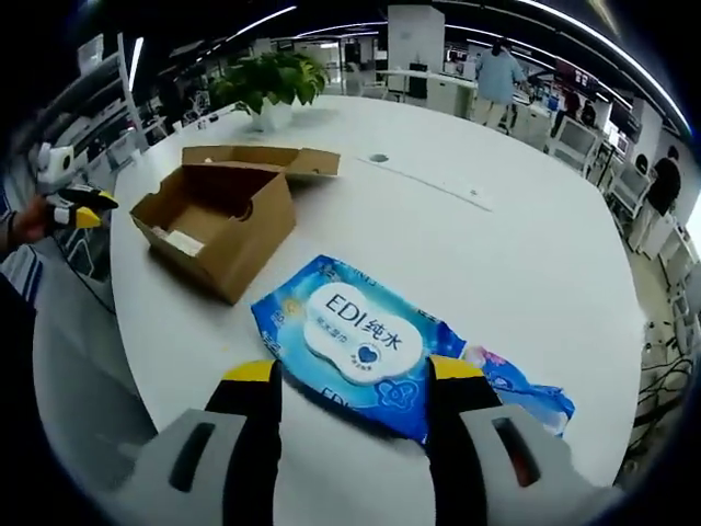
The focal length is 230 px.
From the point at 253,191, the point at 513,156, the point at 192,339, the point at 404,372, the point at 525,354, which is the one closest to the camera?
the point at 404,372

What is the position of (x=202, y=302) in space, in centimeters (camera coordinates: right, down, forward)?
(-19.6, 5.8, 25.5)

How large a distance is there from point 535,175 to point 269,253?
2.150 feet

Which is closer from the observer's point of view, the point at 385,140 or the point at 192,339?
the point at 192,339

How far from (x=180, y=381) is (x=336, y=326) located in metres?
0.206

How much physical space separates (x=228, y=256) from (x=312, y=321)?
0.114m

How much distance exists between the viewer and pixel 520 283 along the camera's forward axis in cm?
25.1

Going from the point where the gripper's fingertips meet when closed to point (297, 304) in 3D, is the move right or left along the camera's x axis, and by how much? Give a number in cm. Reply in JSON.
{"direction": "left", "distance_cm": 6.2}

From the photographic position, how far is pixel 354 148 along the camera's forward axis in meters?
0.503

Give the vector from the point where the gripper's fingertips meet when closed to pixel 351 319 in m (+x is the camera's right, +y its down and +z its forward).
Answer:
(-0.012, -0.003, 0.068)

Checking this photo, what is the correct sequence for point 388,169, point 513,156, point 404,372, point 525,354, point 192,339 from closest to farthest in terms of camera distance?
point 404,372
point 525,354
point 192,339
point 388,169
point 513,156

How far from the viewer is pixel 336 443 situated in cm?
15.7

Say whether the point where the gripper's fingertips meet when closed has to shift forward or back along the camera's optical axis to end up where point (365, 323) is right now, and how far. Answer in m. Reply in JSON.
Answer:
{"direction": "forward", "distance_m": 0.065}

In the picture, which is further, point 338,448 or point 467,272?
point 467,272

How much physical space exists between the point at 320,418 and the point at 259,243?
0.666ft

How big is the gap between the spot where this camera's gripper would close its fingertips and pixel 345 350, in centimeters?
5.4

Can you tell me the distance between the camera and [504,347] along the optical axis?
7.92 inches

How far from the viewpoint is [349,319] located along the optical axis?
7.68 inches

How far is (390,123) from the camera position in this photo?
63.2cm

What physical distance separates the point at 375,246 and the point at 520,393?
24.3cm

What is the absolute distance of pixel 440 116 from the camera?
0.714 metres

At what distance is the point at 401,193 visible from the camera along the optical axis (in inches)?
14.85

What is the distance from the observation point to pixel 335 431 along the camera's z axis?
165 mm

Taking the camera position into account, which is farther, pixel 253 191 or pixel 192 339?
pixel 253 191

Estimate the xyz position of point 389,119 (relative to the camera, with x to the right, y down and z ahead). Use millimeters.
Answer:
(125, -458, 657)

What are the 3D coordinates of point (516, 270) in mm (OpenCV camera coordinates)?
(232, 16, 265)

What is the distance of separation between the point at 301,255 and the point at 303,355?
0.490ft
